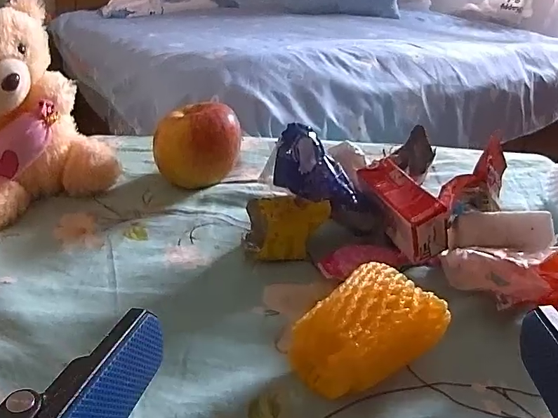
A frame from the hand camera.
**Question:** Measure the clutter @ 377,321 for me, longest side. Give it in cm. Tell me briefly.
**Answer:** The span of the clutter @ 377,321 along its longest direction is 8.2 centimeters.

